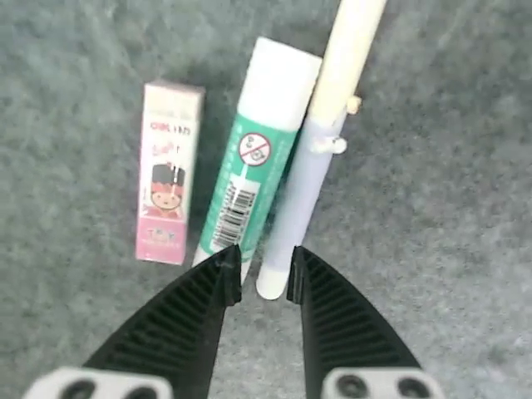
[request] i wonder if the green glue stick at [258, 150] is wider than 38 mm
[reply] No.
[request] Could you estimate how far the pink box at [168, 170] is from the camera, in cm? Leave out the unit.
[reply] 12.0
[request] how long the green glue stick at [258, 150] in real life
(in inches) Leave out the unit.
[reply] 2.8
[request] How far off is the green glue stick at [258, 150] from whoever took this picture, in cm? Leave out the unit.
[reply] 11.7
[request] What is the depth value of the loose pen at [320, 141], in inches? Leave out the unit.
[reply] 4.9
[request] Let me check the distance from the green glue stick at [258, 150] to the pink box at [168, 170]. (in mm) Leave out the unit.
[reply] 30
